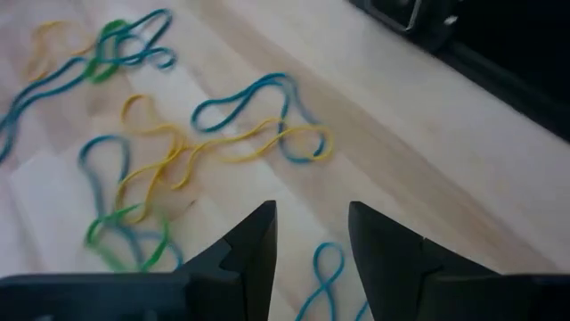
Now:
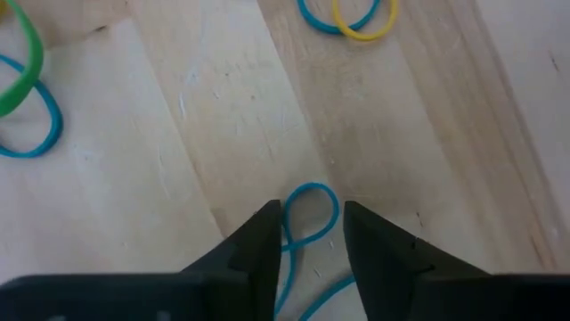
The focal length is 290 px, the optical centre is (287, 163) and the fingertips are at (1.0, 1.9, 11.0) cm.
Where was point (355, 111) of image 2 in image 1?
[330, 193]
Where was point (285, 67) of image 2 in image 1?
[287, 186]
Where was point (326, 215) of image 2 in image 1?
[337, 263]
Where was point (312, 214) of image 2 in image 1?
[329, 262]
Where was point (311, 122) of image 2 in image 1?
[309, 208]
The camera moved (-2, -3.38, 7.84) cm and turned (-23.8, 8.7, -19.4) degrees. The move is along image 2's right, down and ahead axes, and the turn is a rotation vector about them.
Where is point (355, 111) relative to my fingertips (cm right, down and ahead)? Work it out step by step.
Same point in image 1: (330, 193)
Lens distortion: small
Without the rotation = (330, 193) rotated by (23.8, -8.7, 19.4) degrees = (295, 78)
Shift in x = 295 − 355 = -60 px
Pixels from centre = 295 − 287 = 8 px
Depth = (focal length × move right − pixels from centre × move ahead) / shift = (290 × (-2) − 8 × 7.84) / (-60) = (-580 − 62.72) / (-60) = -642.72 / (-60) = 10.7 cm
Right of the camera = (x − centre x) × depth / focal length = (355 − 287) × 10.7 / 290 = 2.5 cm
Down from the camera = (y − centre y) × depth / focal length = (111 − 163) × 10.7 / 290 = -1.9 cm
Offset = (right, down, depth) − fingertips = (2.5, -1.9, 10.7) − (1.0, 1.9, 11.0) = (1.5, -3.8, -0.3) cm
Would closing now pinch that exact spot? no
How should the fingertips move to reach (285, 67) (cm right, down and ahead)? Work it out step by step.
Same point in image 1: (287, 186)
Lens distortion: small
Without the rotation = (287, 186) rotated by (23.8, -8.7, 19.4) degrees = (255, 54)
Shift in x = 255 − 285 = -30 px
Pixels from centre = 255 − 287 = -32 px
Depth = (focal length × move right − pixels from centre × move ahead) / shift = (290 × (-2) − (-32) × 7.84) / (-30) = (-580 − (-250.88)) / (-30) = -329.12 / (-30) = 11.0 cm
Right of the camera = (x − centre x) × depth / focal length = (285 − 287) × 11.0 / 290 = -0.1 cm
Down from the camera = (y − centre y) × depth / focal length = (67 − 163) × 11.0 / 290 = -3.6 cm
Offset = (right, down, depth) − fingertips = (-0.1, -3.6, 11.0) − (1.0, 1.9, 11.0) = (-1.1, -5.5, 0.0) cm
Would closing now pinch that exact spot? no
